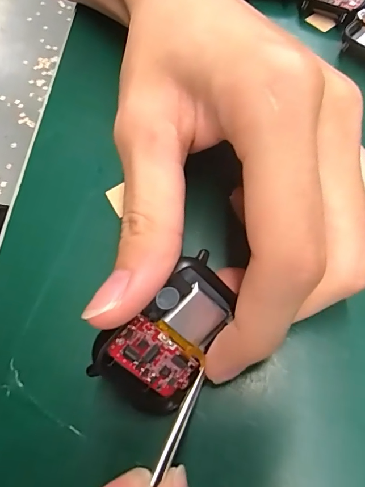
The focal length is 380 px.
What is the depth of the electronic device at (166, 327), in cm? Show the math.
Opposite edges: (209, 254), (117, 390)
Real span ≈ 5.0 cm
Span in pixels = √((209 − 117)² + (390 − 254)²) = 164 px
Depth = focal length × real span / span in pixels = 380 × 5.0 / 164 = 11.6 cm
